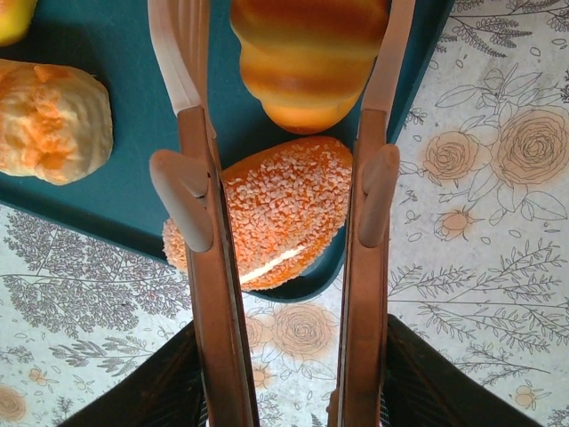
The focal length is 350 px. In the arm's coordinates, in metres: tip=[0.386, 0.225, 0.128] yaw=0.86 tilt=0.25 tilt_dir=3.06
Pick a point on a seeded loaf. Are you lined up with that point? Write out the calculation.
Seeded loaf: at (287, 191)
Going straight down, the gripper lands at: (313, 244)
Error right in the image ≈ -0.011 m
Error up in the image ≈ 0.027 m
Image right, in the arm's axes = (cos(yaw), sin(yaw)) = (cos(0.86), sin(0.86)) = (0.652, 0.758)
Image up, in the arm's axes = (-sin(yaw), cos(yaw)) = (-0.758, 0.652)
Move = error right × image right + error up × image up = -0.011 × (0.652, 0.758) + 0.027 × (-0.758, 0.652) = (-0.028, 0.009) m
Goal = tip + move = (0.386, 0.225) + (-0.028, 0.009) = (0.358, 0.234) m
Length of the move = √((-0.028)² + 0.009²) = 0.029 m
Lined up (within 0.02 m)? 0.029 ≥ 0.02, so no
